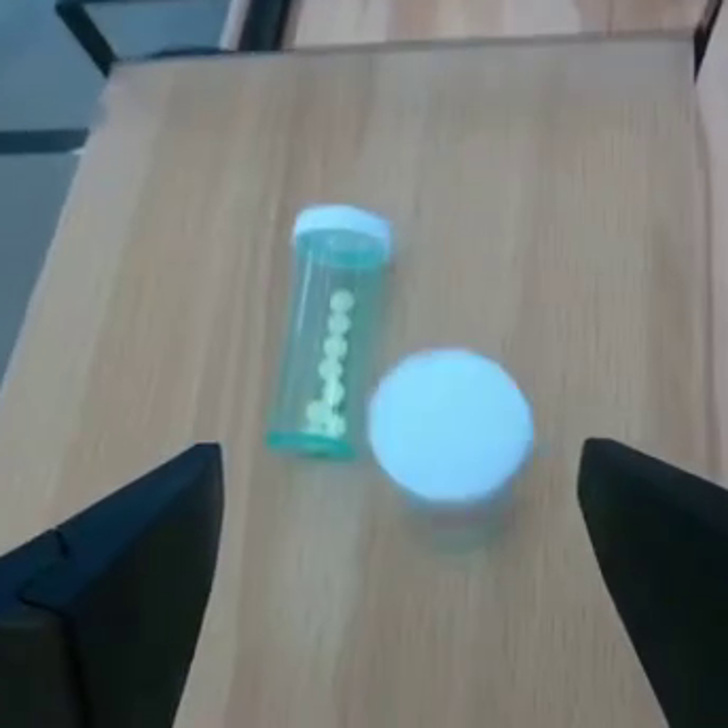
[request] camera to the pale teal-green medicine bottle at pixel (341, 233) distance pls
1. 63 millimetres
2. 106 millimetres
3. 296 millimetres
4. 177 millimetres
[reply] 4.
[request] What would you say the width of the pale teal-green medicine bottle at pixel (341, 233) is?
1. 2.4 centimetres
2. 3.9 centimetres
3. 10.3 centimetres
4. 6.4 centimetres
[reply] 1.
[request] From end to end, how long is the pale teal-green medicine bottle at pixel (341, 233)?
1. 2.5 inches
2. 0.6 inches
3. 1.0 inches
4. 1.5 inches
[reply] 1.
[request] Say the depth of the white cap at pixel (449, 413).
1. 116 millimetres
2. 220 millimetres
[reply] 1.
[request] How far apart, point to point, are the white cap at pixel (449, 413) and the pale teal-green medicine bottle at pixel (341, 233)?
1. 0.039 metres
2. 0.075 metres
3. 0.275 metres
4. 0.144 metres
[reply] 2.
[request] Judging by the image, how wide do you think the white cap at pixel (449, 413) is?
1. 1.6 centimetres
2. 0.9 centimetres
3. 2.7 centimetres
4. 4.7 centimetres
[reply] 3.
